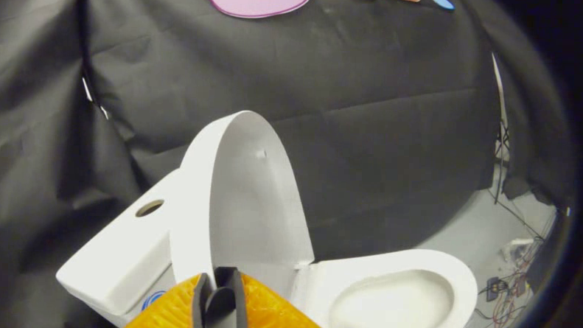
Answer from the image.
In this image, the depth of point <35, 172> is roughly 226 millimetres.
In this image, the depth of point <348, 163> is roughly 674 millimetres.
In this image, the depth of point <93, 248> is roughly 199 millimetres.
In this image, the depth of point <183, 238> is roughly 129 millimetres.
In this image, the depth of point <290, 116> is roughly 603 millimetres.
